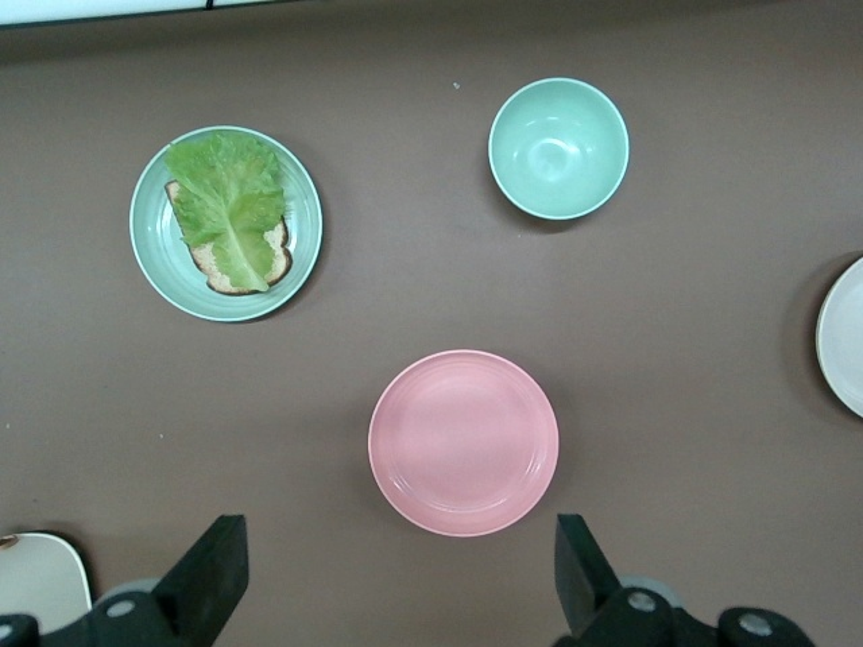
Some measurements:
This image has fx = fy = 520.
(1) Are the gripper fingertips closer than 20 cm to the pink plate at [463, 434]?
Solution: no
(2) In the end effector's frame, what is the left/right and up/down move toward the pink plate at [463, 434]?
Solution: right 3.9 cm, then down 8.6 cm
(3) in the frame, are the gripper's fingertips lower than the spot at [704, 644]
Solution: no
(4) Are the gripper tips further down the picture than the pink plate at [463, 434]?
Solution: yes
